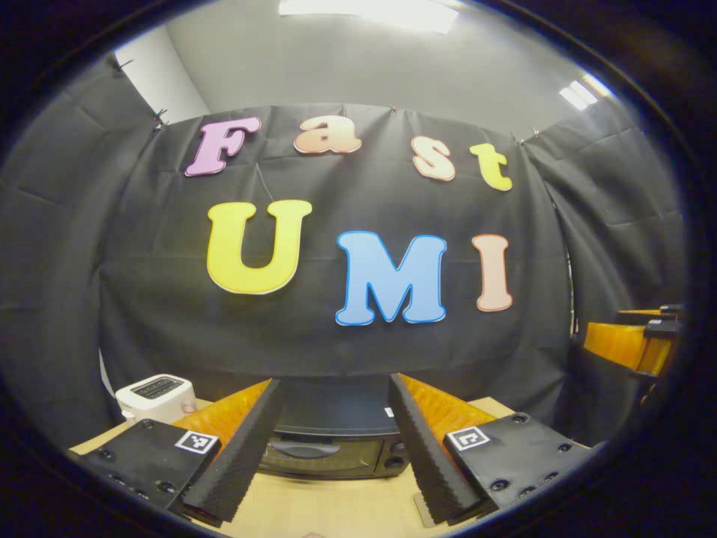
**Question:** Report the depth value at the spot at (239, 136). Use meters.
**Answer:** 0.739 m from the camera.

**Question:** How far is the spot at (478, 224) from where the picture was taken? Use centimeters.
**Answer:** Close to 82.1 cm.

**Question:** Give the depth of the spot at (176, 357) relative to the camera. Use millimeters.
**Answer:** The depth is 587 mm.

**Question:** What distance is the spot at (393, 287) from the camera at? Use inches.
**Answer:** It's about 29.0 in away.

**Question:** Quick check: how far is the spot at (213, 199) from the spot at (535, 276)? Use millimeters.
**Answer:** They're about 1287 mm apart.

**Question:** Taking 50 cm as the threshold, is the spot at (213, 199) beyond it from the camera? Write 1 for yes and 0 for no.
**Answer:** 1

